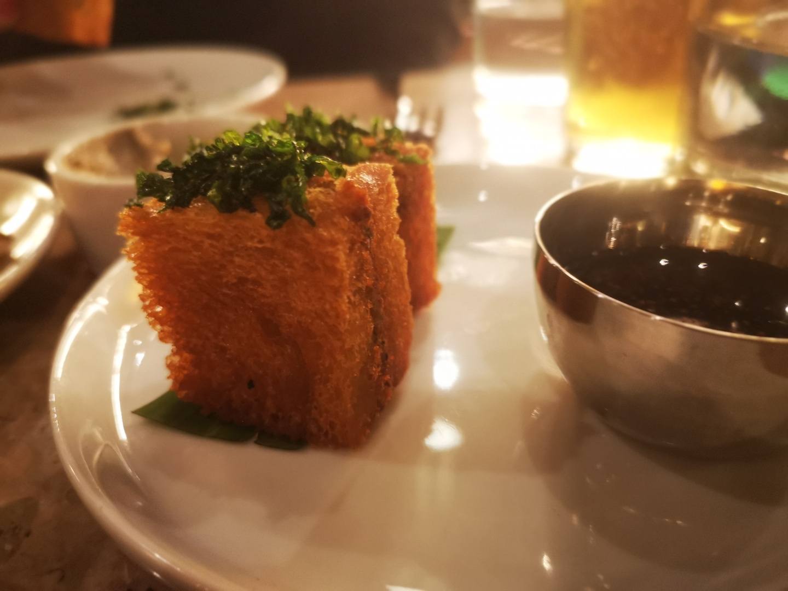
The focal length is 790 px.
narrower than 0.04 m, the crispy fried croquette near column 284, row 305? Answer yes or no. no
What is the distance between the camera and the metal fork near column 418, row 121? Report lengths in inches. roughly 12.5 in
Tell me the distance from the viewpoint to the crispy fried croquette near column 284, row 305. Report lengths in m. roughly 0.167 m
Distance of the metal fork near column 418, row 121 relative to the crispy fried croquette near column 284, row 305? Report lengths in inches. roughly 6.7 in
